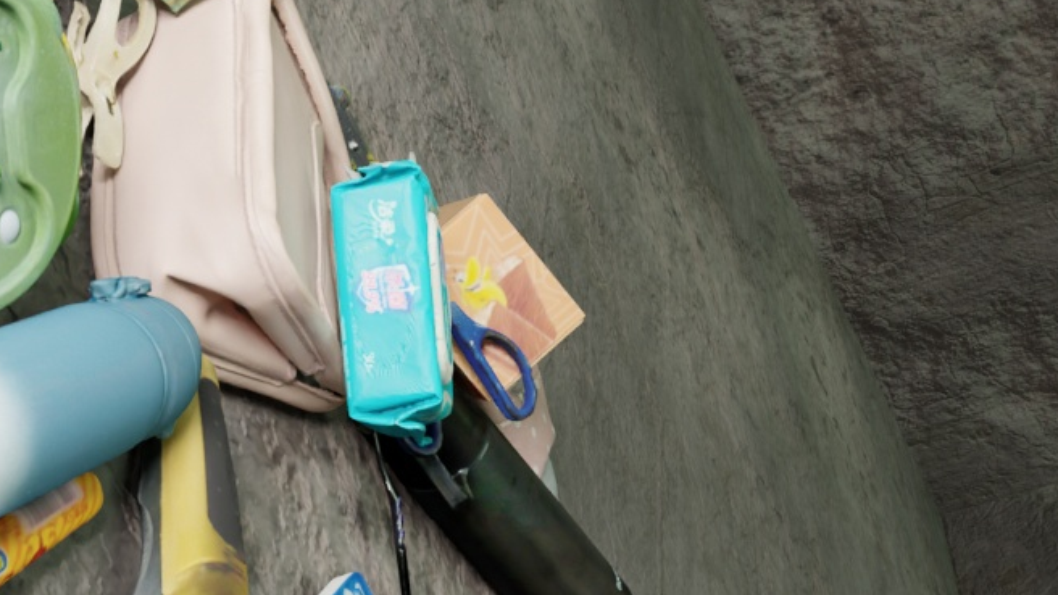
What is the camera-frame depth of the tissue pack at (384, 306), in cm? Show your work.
Edge pixels: (391, 161), (417, 450)
Actual size parallel to the image plane ≈ 14.3 cm
Size in pixels = √((417 - 391)² + (450 - 161)²) = 290 px
Focal length ≈ 1480 px
Distance from the camera = focal length · actual size / size in pixels = 1480 · 14.3 / 290 = 73.0 cm
